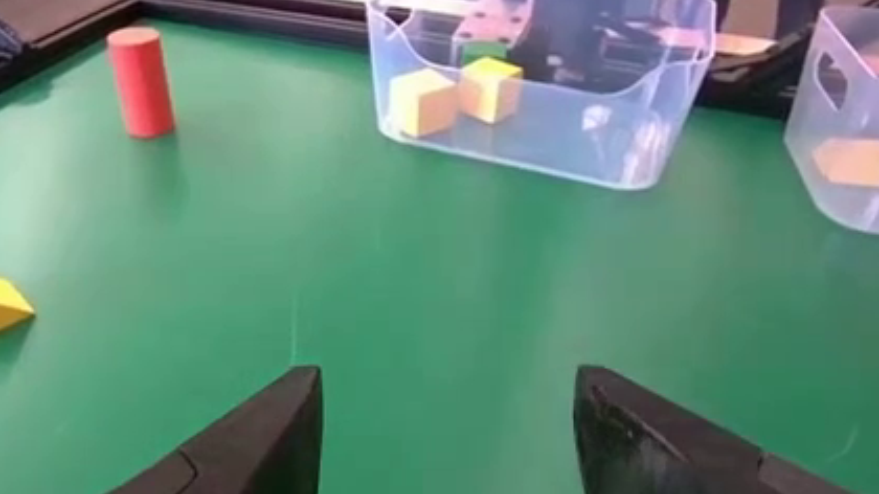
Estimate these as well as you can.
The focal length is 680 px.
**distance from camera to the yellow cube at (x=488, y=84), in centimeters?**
38.2

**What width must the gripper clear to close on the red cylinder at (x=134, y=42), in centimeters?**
3.1

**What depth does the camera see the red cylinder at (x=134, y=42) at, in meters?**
0.395

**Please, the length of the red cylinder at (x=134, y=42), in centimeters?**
6.5

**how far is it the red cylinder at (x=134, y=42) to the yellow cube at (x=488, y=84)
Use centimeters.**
20.7

